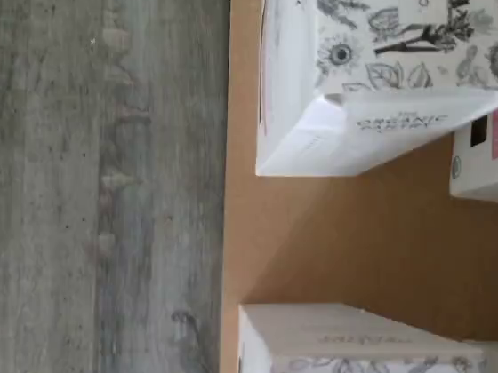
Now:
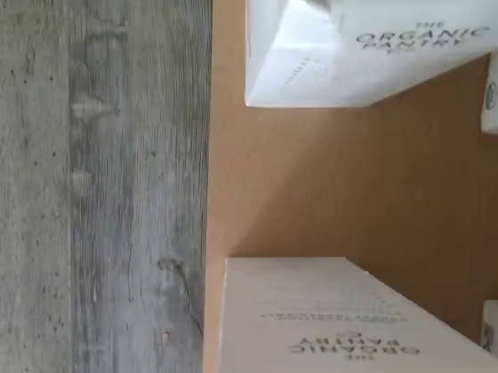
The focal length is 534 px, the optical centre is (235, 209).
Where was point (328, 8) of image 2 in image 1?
[341, 104]
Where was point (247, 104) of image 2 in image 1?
[257, 174]
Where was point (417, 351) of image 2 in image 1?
[408, 341]
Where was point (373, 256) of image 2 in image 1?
[366, 303]
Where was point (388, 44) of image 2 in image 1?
[378, 127]
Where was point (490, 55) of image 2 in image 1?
[454, 134]
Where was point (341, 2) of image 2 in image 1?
[350, 100]
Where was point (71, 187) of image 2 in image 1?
[97, 248]
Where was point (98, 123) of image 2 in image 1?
[123, 192]
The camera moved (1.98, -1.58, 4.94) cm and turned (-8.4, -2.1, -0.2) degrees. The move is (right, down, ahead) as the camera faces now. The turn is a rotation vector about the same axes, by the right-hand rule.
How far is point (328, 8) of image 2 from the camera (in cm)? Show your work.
In image 1: (341, 104)
Lens distortion: small
Corrected for the turn = (341, 104) rotated by (8.4, 2.1, 0.2) degrees = (367, 19)
Disparity in x = 367 - 328 = 39 px
Pixels from centre = 367 - 235 = 132 px
Depth = (focal length * move right - pixels from centre * move ahead) / disparity = (534 * 1.98 - 132 * 4.94) / 39 = (1057.32 - 652.08) / 39 = 405.24 / 39 = 10.4 cm
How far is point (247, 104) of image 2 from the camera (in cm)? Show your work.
In image 1: (257, 174)
Lens distortion: small
Corrected for the turn = (257, 174) rotated by (8.4, 2.1, 0.2) degrees = (278, 94)
Disparity in x = 278 - 247 = 31 px
Pixels from centre = 278 - 235 = 43 px
Depth = (focal length * move right - pixels from centre * move ahead) / disparity = (534 * 1.98 - 43 * 4.94) / 31 = (1057.32 - 212.42) / 31 = 844.9 / 31 = 27.3 cm
